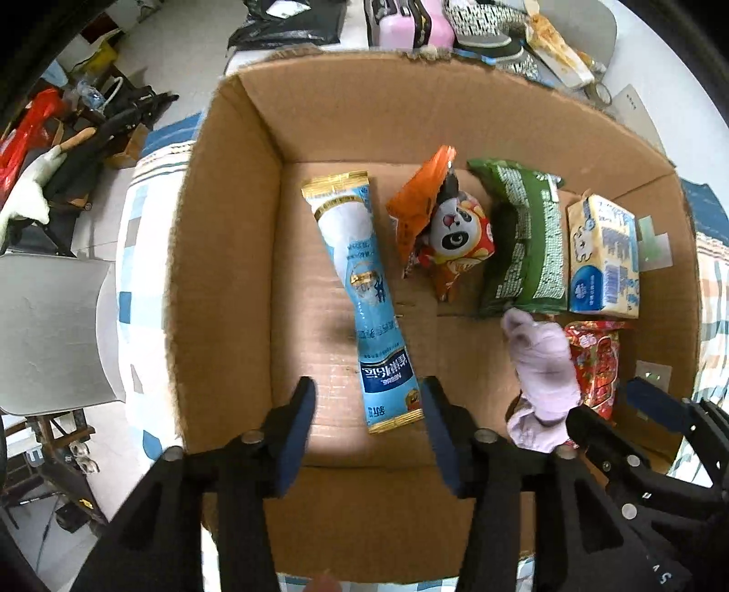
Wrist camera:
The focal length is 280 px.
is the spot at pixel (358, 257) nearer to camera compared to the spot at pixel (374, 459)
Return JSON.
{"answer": true}
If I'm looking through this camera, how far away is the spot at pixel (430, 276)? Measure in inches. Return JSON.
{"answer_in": 7.7}
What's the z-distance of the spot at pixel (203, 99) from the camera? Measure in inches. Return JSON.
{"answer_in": 8.3}
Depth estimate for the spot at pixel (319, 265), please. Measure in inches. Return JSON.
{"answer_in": 7.8}
